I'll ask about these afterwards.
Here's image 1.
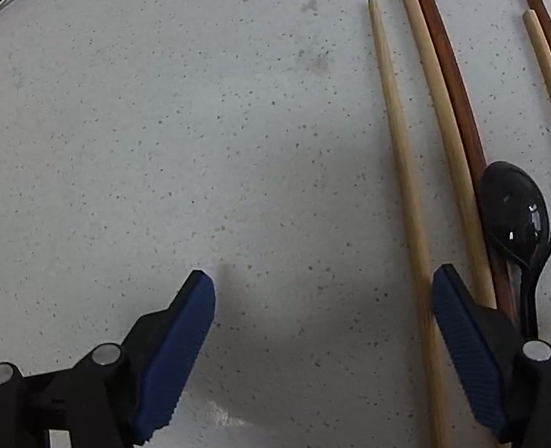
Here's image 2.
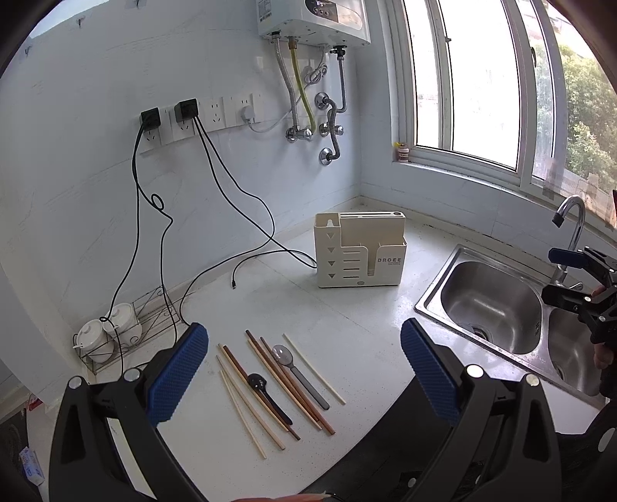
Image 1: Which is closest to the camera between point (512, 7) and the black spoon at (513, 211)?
The black spoon at (513, 211)

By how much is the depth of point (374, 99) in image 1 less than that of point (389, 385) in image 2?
21.1 centimeters

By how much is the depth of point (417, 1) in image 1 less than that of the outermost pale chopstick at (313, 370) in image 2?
25.5 centimeters

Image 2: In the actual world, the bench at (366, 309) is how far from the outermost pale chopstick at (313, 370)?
19.2 centimeters

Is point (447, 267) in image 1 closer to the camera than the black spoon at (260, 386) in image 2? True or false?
True

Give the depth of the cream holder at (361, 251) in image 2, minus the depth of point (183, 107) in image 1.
36.4 centimeters

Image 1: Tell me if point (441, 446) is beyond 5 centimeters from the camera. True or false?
True

